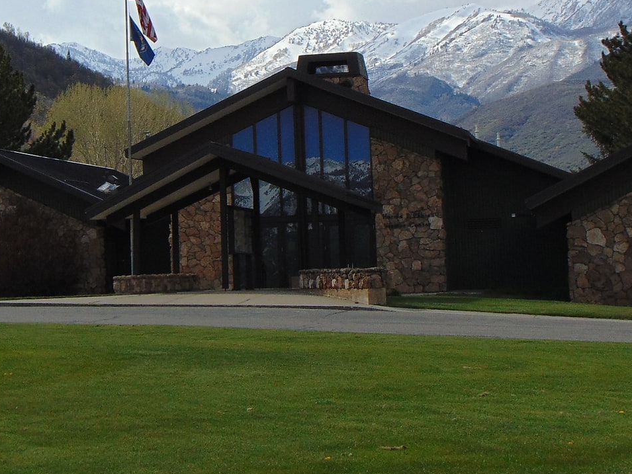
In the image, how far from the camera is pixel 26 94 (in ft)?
152

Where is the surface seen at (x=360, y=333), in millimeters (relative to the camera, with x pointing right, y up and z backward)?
(663, -1472, -18555)

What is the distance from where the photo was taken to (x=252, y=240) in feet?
107

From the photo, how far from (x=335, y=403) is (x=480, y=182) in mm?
23437

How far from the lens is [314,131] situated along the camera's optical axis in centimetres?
3379

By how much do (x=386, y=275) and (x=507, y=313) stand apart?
846 centimetres

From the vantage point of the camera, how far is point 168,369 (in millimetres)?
13314

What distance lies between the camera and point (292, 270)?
33099mm

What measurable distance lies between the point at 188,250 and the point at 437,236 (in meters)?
6.82

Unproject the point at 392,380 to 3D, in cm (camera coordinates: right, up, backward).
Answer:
(79, -149, -1271)

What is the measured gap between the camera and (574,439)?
1006 centimetres

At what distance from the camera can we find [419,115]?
1270 inches

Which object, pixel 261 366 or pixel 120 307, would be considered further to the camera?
pixel 120 307

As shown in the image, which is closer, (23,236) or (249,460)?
(249,460)

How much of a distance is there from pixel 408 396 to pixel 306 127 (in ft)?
74.0

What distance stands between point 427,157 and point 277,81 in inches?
183

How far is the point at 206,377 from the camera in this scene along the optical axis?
12664 mm

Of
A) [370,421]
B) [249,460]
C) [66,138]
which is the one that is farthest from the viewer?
[66,138]

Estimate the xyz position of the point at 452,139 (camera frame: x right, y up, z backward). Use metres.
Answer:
(3.72, 2.67, -32.80)

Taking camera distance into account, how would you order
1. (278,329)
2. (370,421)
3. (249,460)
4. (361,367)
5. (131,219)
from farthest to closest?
(131,219), (278,329), (361,367), (370,421), (249,460)

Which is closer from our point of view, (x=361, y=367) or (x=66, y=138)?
(x=361, y=367)

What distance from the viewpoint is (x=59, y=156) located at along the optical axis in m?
47.6

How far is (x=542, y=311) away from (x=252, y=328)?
791 centimetres
